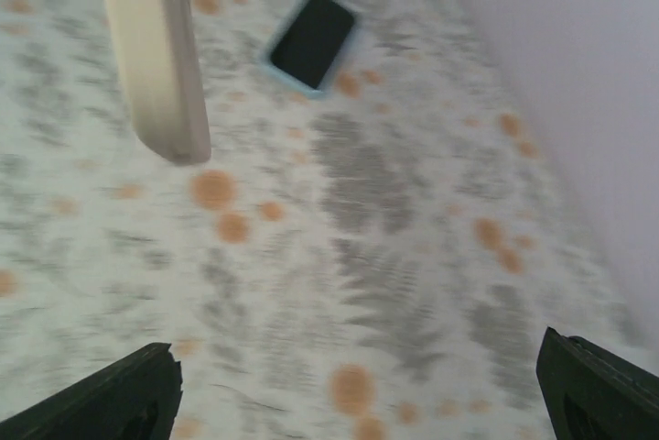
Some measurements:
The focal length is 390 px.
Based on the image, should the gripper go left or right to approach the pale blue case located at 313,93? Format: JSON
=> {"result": "left"}
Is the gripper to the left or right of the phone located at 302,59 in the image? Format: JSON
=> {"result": "right"}
